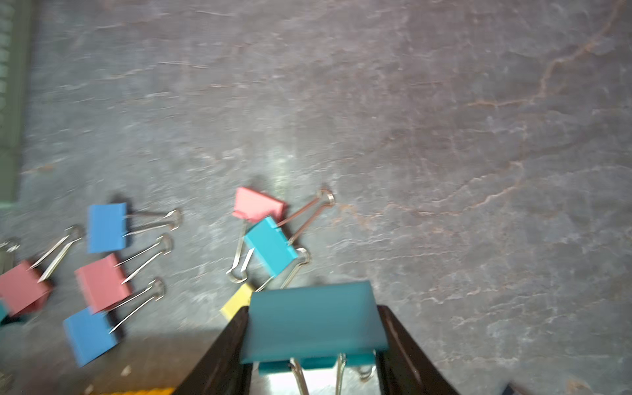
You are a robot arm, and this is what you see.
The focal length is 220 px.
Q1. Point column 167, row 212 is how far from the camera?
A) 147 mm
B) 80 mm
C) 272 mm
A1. C) 272 mm

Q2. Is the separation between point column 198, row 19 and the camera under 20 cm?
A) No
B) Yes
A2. A) No

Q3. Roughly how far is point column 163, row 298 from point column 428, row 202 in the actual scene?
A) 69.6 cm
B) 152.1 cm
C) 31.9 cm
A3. C) 31.9 cm

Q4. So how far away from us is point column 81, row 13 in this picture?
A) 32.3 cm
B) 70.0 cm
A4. A) 32.3 cm

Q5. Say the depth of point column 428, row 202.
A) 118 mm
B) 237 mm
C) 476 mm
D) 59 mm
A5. B) 237 mm

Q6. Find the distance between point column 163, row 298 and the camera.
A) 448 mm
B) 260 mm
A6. B) 260 mm

